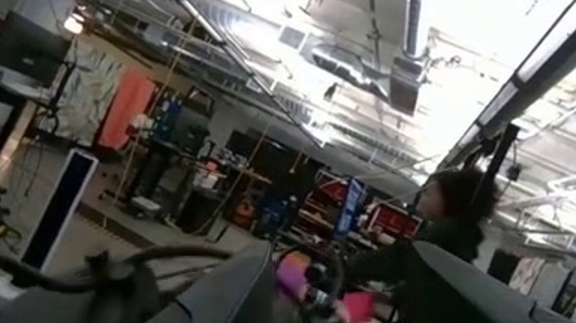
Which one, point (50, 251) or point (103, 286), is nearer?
point (103, 286)

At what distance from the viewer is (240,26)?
5256mm

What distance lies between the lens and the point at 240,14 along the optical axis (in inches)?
206.27

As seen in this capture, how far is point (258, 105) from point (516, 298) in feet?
19.16

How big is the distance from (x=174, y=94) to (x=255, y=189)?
4.766ft

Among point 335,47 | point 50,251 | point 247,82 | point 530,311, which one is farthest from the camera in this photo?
point 247,82

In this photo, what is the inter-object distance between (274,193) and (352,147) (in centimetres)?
106.1

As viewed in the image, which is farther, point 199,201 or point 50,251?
point 199,201

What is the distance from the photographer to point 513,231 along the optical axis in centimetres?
517.9

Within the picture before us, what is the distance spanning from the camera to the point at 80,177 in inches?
119.47

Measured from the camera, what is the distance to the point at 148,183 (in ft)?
18.43

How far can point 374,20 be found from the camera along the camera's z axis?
4.47 m

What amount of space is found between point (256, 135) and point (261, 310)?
18.865 feet

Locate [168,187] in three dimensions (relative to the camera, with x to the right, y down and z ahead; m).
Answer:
(-1.384, 0.309, 5.652)

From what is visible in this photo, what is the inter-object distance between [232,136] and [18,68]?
262.9cm

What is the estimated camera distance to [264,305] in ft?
0.29

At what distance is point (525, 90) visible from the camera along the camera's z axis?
2593mm

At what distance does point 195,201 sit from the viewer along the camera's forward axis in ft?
18.66

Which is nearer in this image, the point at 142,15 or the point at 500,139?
the point at 500,139

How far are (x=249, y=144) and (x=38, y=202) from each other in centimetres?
237.1

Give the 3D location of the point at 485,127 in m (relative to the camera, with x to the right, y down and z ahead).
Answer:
(1.405, -0.237, 3.414)

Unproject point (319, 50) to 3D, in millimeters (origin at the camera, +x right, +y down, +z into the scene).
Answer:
(336, -1177, 5193)

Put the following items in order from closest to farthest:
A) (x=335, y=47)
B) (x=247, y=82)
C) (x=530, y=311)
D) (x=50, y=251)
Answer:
(x=530, y=311), (x=50, y=251), (x=335, y=47), (x=247, y=82)
